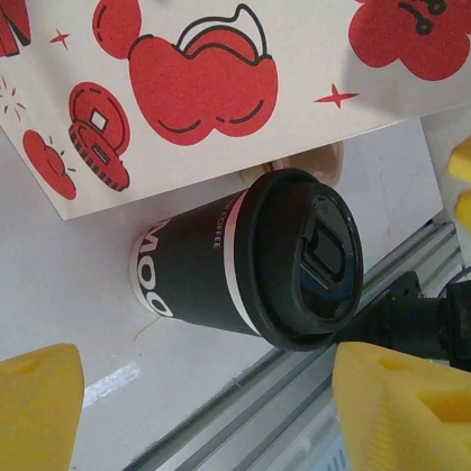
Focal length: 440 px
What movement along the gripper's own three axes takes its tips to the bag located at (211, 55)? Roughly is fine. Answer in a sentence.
Relative to the gripper's fingertips, the bag located at (211, 55) is positioned 0 inches to the right, 2 inches up and 3 inches forward.
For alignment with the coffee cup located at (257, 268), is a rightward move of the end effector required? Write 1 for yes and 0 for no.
1
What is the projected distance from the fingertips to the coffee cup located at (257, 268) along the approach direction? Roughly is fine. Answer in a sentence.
Along the gripper's pointing direction, the coffee cup located at (257, 268) lies ahead of the fingertips by 4 inches.
